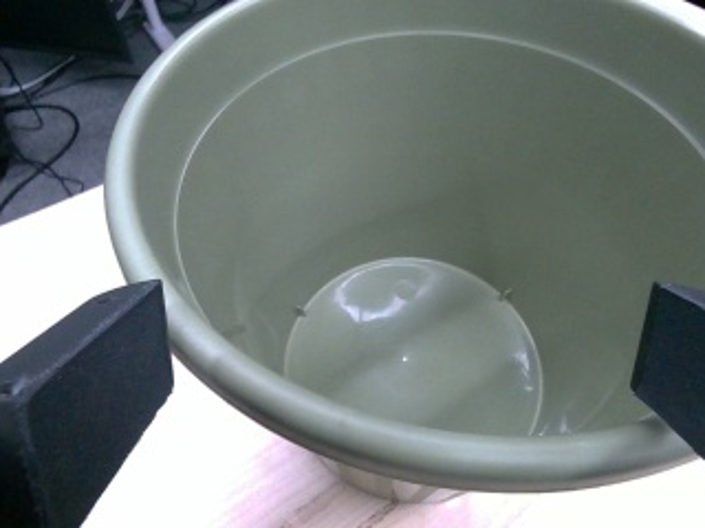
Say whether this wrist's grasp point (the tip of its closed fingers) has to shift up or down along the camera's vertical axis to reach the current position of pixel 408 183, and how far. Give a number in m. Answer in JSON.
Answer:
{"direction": "up", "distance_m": 0.043}

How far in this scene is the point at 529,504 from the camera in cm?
26.0

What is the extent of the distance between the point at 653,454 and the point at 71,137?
1.742 metres

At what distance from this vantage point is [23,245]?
378mm

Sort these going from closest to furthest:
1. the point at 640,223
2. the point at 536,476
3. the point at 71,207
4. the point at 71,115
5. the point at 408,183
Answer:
the point at 536,476
the point at 640,223
the point at 408,183
the point at 71,207
the point at 71,115

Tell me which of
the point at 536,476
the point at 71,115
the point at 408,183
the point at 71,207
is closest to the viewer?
the point at 536,476

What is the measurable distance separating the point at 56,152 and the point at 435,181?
1587mm

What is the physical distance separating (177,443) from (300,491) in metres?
0.080

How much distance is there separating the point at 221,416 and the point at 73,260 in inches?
7.10

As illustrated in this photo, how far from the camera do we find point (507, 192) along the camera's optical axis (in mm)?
207

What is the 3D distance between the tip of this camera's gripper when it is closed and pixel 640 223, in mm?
119

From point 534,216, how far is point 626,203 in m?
0.036

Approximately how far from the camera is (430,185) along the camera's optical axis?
8.37 inches

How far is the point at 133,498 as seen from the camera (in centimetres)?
26.8

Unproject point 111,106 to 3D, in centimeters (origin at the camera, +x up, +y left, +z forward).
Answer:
(51.9, 79.3, 157.6)

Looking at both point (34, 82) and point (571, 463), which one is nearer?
point (571, 463)

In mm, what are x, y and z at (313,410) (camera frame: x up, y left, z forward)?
(-26, 7, 86)

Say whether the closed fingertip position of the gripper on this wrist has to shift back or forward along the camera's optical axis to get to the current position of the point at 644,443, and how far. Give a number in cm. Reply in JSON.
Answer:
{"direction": "back", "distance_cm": 2.9}

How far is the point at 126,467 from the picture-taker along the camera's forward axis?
27.7 cm

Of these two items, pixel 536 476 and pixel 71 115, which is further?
pixel 71 115

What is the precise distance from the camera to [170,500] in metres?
0.267

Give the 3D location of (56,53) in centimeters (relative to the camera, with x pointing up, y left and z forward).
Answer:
(69.8, 98.1, 158.6)

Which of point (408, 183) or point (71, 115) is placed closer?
point (408, 183)

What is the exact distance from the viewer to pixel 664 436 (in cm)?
8.5

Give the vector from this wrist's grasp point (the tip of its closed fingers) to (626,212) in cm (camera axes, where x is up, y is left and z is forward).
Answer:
(2.7, -9.4, 6.8)

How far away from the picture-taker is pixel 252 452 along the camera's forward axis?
281 mm

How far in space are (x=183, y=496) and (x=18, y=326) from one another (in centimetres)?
17.7
